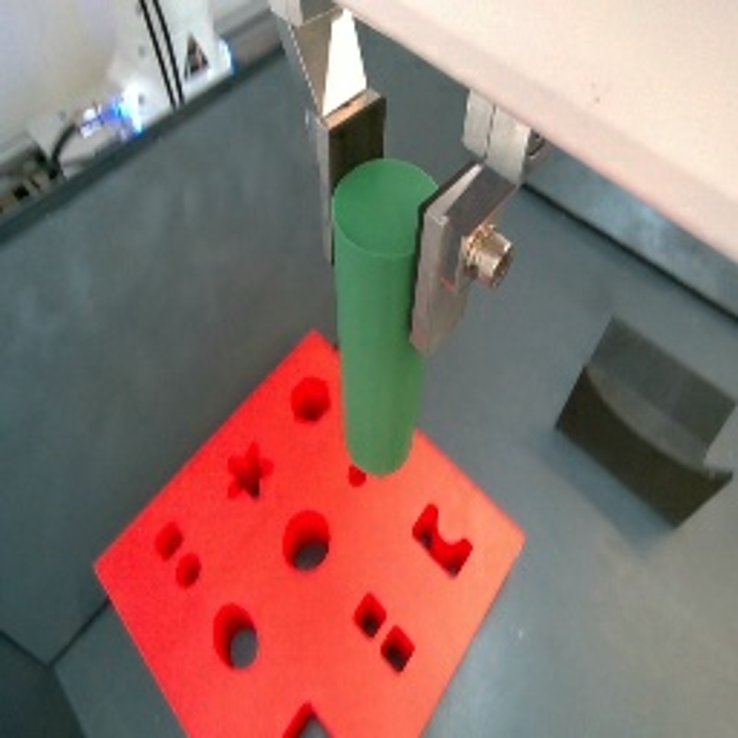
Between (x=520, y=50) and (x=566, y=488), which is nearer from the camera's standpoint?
(x=520, y=50)

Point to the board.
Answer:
[203,566]

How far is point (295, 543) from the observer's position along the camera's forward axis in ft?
1.199

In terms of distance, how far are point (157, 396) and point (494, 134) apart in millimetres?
352

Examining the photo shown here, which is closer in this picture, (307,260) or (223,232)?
(223,232)

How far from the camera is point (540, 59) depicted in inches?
2.65

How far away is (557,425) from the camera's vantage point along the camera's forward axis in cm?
43.5

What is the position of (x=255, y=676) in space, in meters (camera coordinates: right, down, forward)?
(-0.070, 0.152, 0.298)

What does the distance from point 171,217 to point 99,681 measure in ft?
0.928

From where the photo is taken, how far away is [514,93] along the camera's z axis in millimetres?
72

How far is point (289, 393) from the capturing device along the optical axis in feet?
1.309

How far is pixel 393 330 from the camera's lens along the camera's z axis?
0.140 meters

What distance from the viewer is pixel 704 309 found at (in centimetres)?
50.5

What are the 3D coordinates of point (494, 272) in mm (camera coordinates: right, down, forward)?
(33, -18, 110)

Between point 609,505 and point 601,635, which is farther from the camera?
point 609,505

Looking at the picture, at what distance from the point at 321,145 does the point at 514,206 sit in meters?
0.518

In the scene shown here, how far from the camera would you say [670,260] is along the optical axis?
0.516m

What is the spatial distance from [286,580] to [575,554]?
0.244 meters
